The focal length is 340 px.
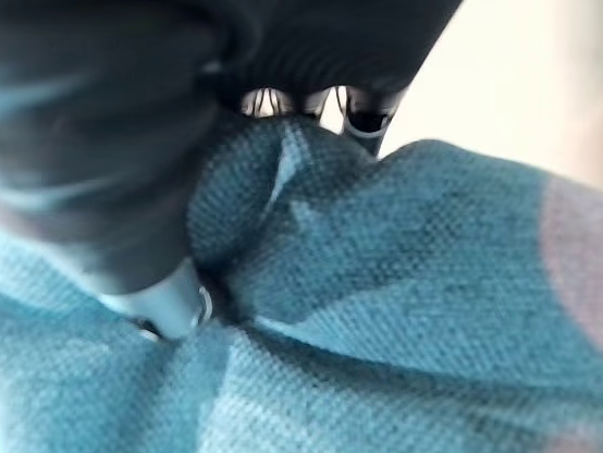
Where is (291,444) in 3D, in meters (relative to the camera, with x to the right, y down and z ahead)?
(-0.002, 0.050, 0.076)

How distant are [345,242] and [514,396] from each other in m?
0.05

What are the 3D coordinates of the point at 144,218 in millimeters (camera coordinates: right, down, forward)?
(-30, -2, 63)

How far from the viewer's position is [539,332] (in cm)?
7.9

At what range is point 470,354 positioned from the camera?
79 millimetres

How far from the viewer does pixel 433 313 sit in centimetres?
8.2

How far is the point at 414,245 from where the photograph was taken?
0.280 feet

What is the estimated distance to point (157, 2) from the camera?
1.74 inches

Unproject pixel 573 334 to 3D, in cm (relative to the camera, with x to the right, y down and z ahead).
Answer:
(5.8, 2.3, 7.8)

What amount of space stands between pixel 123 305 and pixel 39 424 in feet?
0.12

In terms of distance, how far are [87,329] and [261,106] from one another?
7.8 cm

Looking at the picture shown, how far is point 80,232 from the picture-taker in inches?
2.29

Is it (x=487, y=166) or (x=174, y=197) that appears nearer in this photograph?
(x=174, y=197)

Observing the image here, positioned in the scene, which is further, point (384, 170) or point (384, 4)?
point (384, 170)

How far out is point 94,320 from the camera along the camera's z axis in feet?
0.28

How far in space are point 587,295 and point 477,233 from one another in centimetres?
2.5

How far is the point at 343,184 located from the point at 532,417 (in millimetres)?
64

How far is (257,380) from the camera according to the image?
0.269ft

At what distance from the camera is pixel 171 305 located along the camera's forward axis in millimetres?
80

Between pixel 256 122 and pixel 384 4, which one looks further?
pixel 256 122

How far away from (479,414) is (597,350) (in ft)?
0.09
